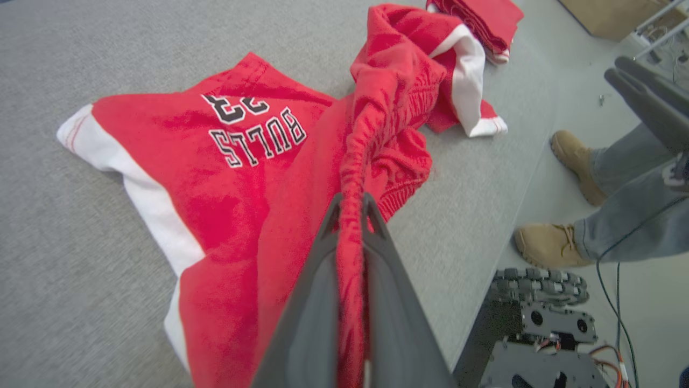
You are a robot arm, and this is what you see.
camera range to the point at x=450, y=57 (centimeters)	19.8
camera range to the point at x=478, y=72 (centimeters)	20.0
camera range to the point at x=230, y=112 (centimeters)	16.6
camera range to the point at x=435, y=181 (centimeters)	23.5
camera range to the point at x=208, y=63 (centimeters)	21.1
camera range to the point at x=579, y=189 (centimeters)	82.1
